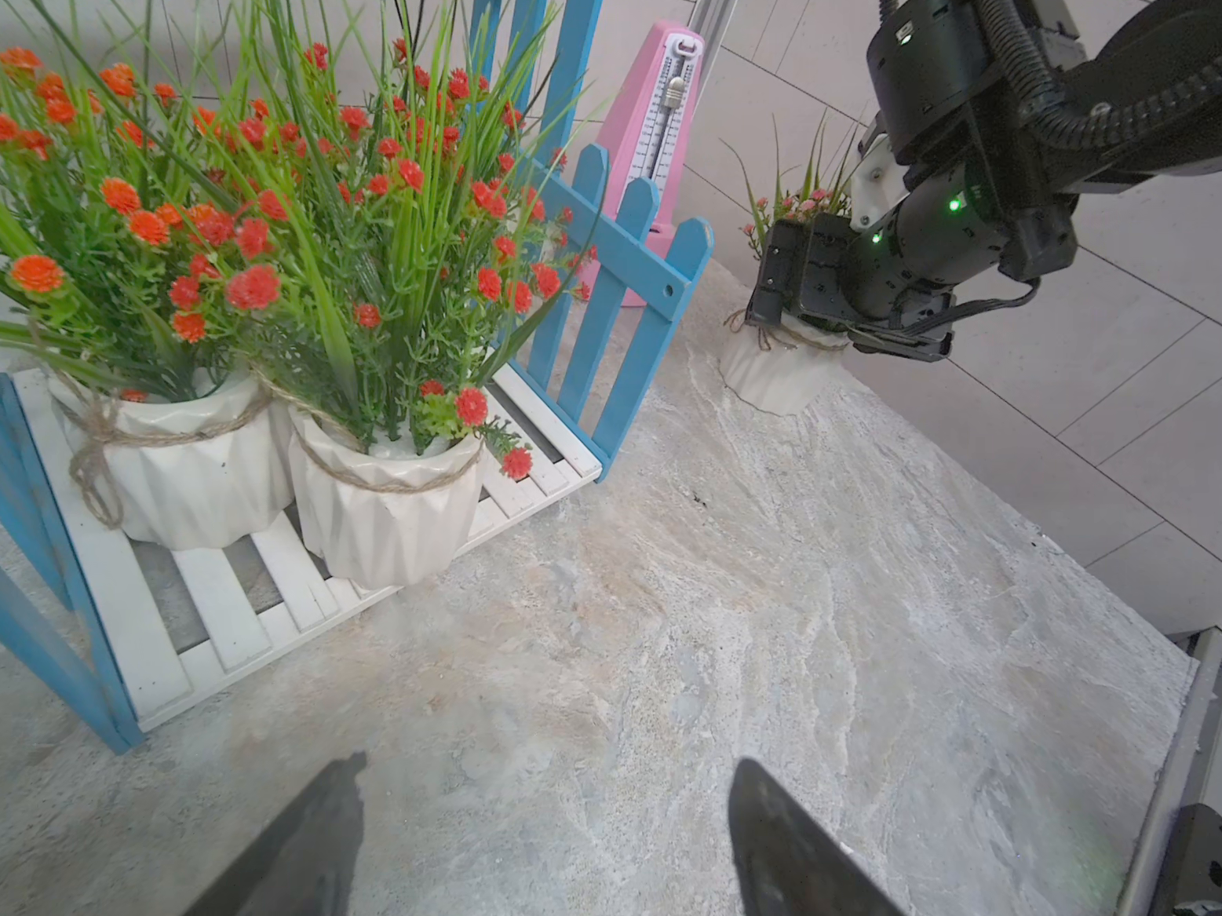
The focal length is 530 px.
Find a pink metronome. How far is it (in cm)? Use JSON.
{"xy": [647, 127], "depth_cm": 42.4}
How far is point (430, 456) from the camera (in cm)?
21.0
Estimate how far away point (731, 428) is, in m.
0.431
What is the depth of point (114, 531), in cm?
24.8
